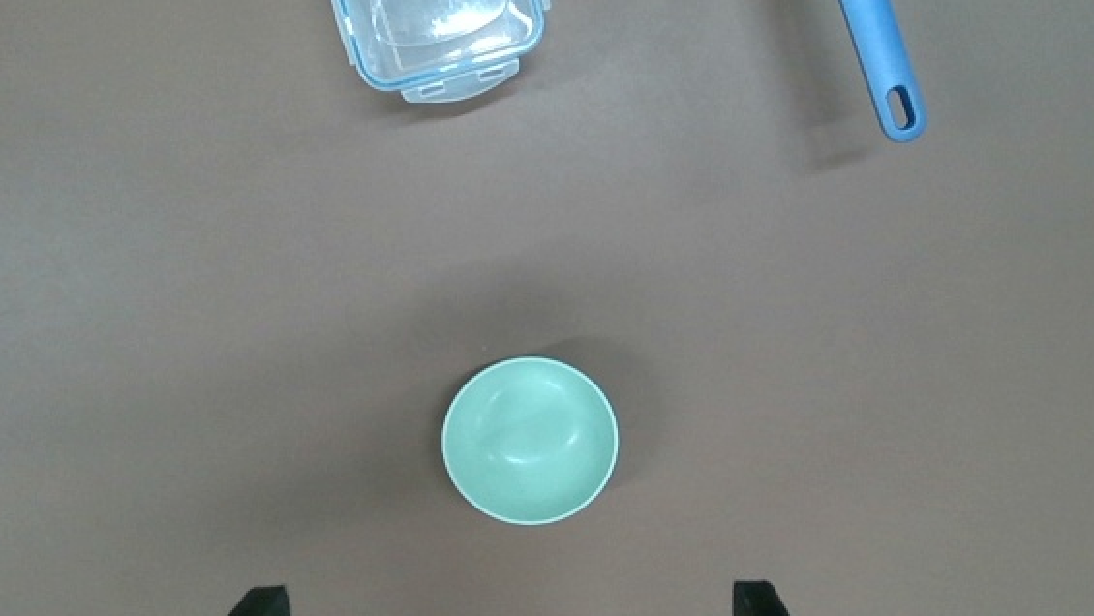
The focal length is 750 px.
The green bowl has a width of 13.7 centimeters.
